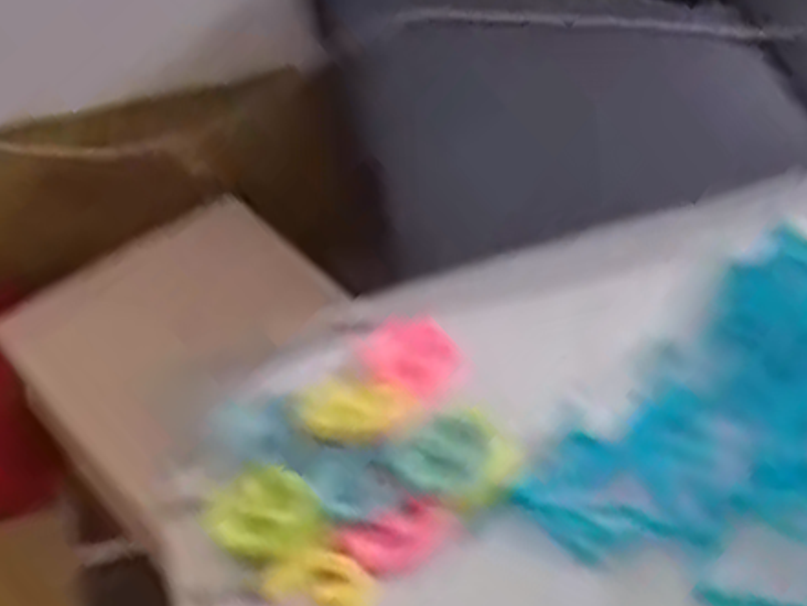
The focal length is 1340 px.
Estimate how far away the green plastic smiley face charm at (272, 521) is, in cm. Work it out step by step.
Edge pixels: (208, 536), (314, 492)
Real size: about 3.4 cm
Apparent size = sqrt((314 - 208)^2 + (536 - 492)^2) = 115 px
Distance = focal length * real size / apparent size = 1340 * 3.4 / 115 = 39.6 cm
